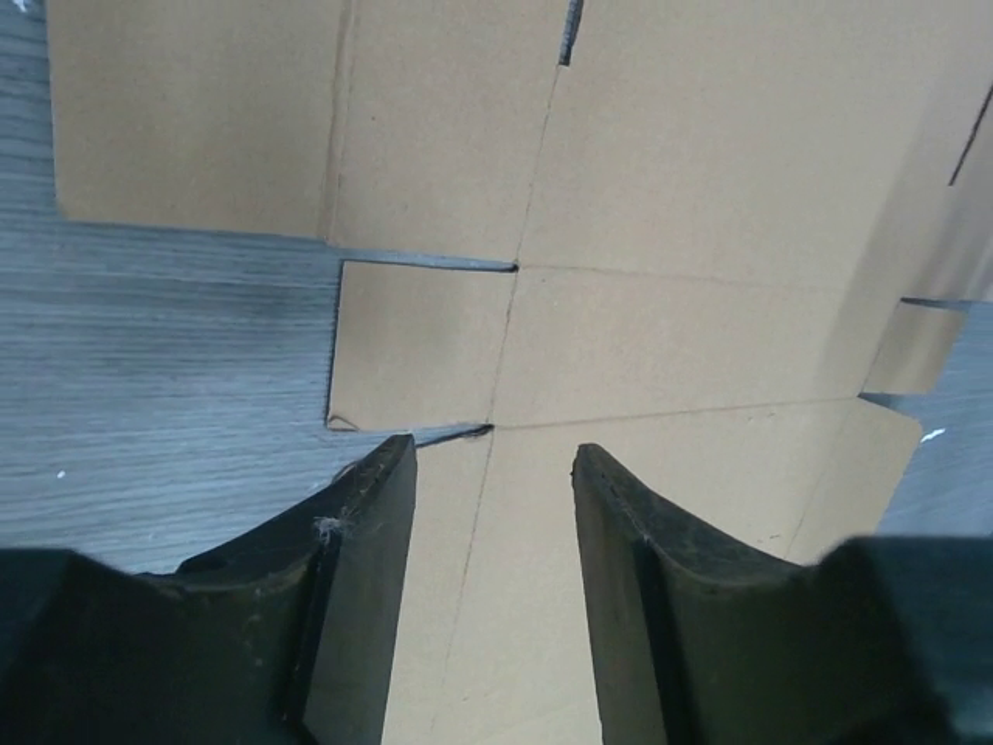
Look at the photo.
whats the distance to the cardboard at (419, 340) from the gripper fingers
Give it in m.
0.056 metres
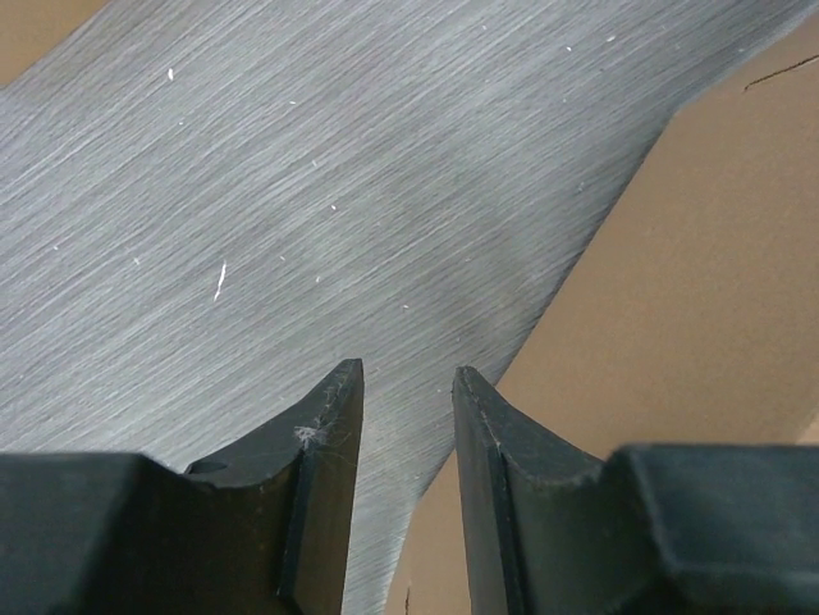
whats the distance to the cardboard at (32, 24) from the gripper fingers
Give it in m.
0.298 metres
